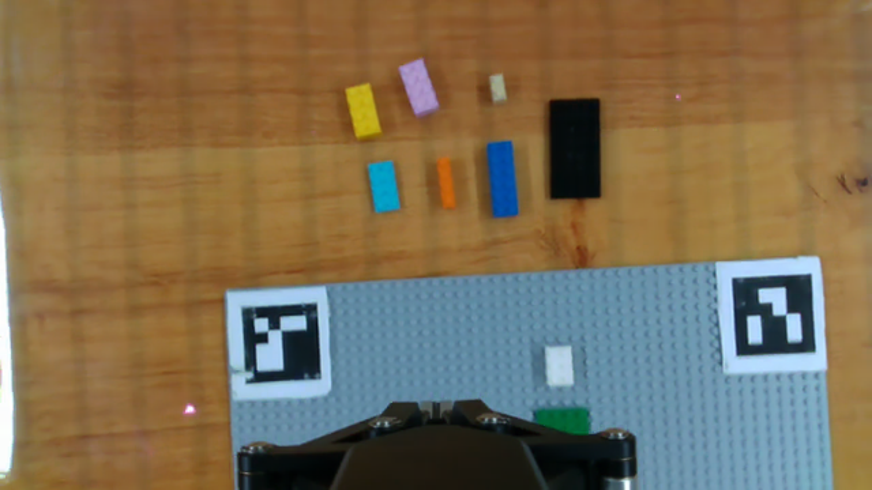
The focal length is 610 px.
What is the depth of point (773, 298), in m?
0.391
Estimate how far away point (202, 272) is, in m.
0.411
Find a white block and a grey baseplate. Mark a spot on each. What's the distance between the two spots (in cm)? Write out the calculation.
White block: pixel (557, 364), depth: about 38.9 cm
Grey baseplate: pixel (654, 407), depth: about 39.3 cm
Difference across the image: about 6.8 cm
Depth difference = 39.3 - 38.9 = 0.4 cm
Straight-line distance = sqrt(difference across the image^2 + depth difference^2) = sqrt(6.8^2 + 0.4^2) = 6.8 cm
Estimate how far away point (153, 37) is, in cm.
41.5
